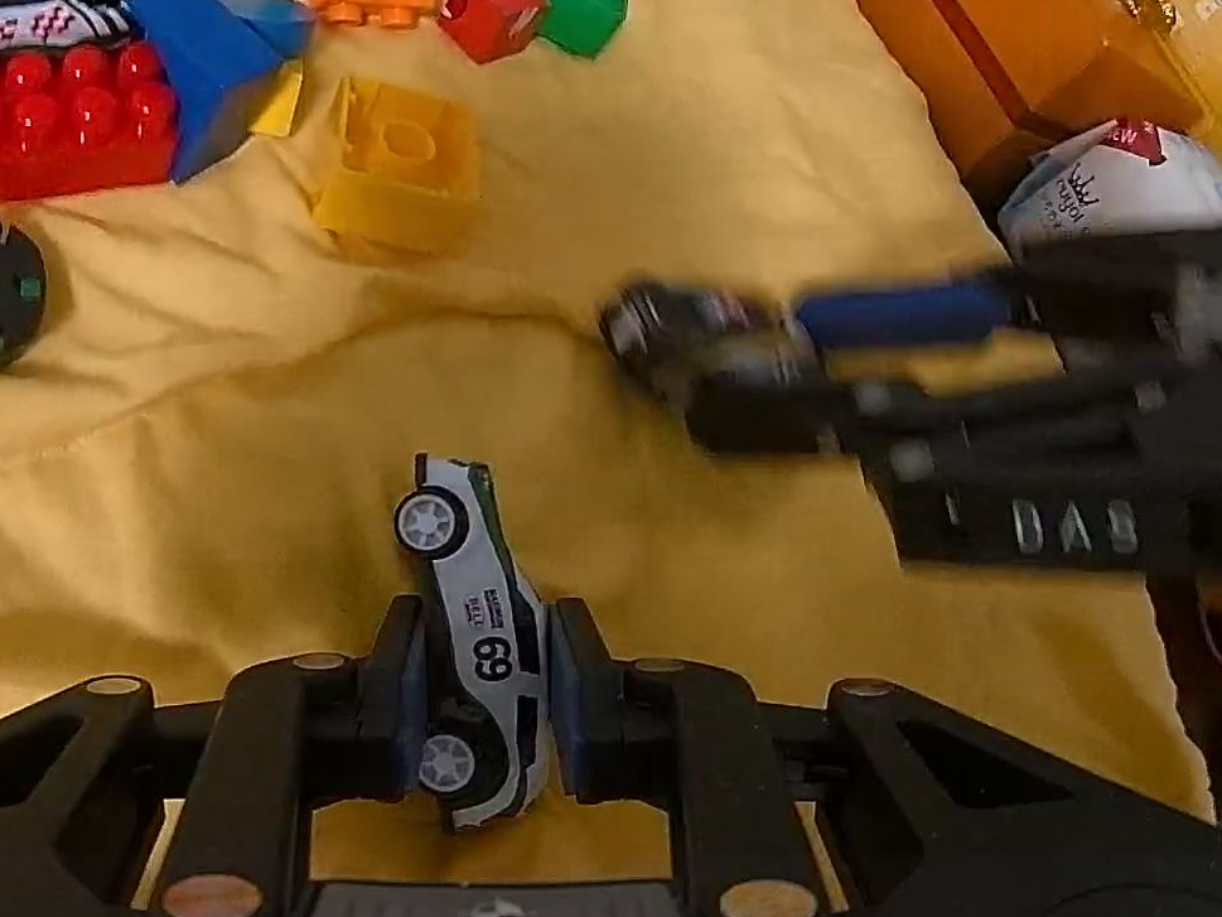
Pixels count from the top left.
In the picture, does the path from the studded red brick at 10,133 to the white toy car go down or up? Down
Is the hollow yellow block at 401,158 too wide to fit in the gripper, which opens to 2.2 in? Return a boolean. False
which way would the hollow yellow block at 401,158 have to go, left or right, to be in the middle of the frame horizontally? Right
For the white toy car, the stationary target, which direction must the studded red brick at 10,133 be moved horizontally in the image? Right
